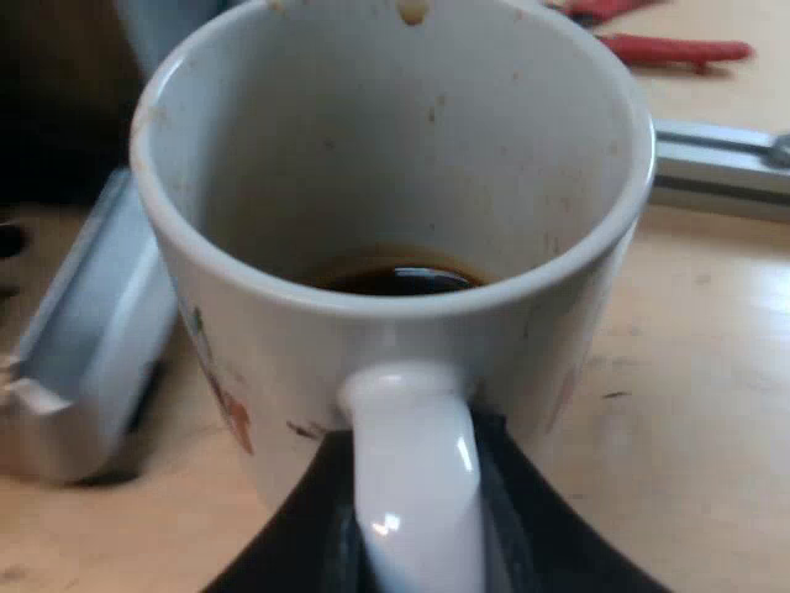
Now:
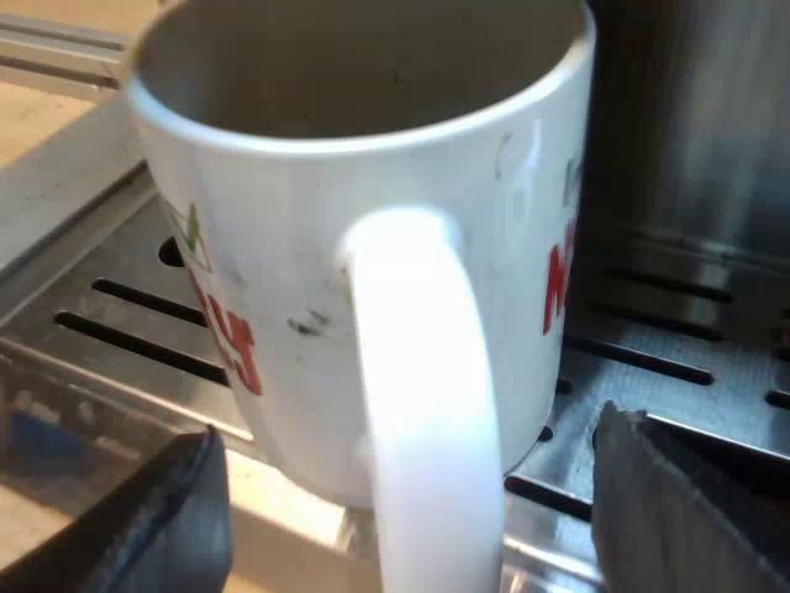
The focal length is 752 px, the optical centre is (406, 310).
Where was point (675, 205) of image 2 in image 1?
out of view
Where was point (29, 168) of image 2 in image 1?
out of view
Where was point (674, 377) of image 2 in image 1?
out of view
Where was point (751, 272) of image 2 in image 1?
out of view
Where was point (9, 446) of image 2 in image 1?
out of view
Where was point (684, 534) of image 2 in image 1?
on the gripper
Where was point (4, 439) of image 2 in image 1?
out of view
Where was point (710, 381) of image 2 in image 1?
out of view
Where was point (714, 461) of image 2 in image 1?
out of view
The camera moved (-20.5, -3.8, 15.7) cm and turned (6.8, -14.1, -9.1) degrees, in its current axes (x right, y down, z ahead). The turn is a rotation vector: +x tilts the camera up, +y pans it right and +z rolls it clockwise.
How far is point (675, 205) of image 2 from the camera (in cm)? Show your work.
Same point in image 1: out of view, so can't triangulate
Estimated depth ≈ 21.9 cm
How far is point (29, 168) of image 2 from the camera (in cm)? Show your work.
Same point in image 1: out of view, so can't triangulate
Estimated depth ≈ 30.8 cm
